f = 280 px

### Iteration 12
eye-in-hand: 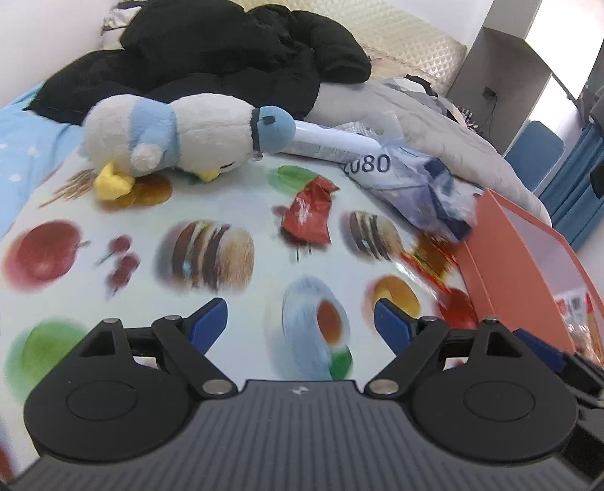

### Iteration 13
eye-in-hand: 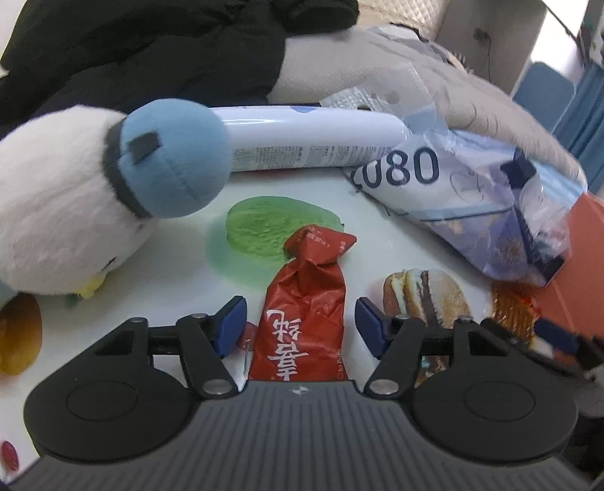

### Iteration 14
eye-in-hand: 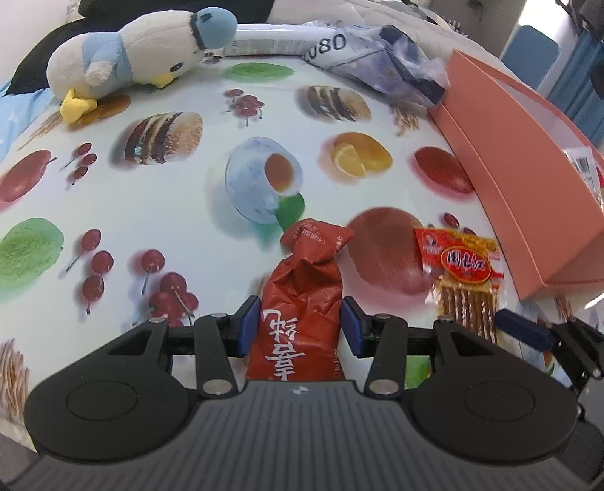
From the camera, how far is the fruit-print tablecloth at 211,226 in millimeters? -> 197 mm.
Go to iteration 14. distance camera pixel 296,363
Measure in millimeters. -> 128 mm.
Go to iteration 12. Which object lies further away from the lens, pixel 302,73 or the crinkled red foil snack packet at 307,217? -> Pixel 302,73.
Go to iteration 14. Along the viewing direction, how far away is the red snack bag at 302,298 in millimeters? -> 149 mm.
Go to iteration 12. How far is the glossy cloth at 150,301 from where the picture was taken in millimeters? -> 213 mm.
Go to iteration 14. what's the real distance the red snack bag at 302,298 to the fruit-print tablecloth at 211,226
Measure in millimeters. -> 91 mm.
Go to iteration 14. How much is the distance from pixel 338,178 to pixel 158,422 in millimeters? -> 235 mm.
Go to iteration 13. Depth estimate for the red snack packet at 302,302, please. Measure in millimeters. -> 152 mm.
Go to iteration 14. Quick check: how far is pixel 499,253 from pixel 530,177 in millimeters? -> 81 mm.
